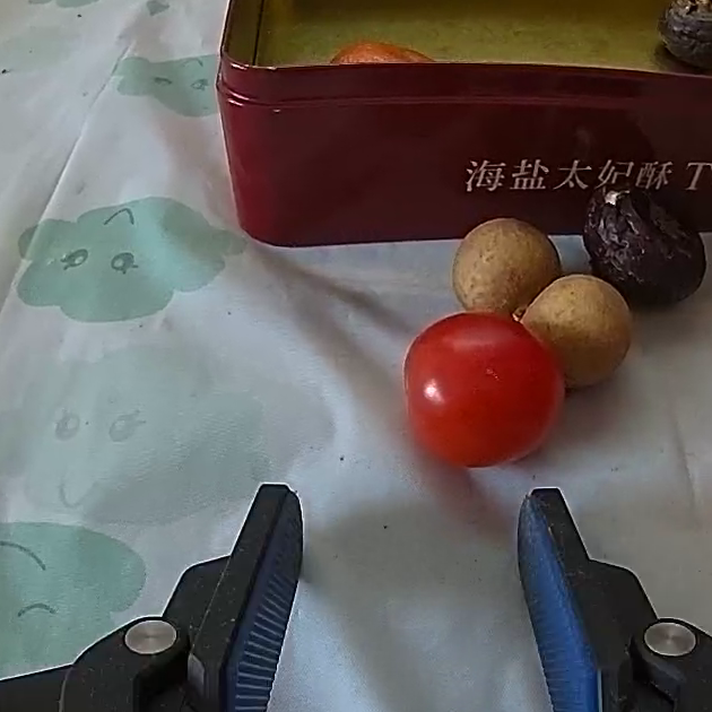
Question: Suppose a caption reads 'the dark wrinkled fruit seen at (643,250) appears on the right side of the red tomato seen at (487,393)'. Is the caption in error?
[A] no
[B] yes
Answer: [A] no

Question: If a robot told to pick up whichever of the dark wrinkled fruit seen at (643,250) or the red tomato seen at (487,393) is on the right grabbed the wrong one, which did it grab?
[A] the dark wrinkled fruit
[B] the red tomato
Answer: [B] the red tomato

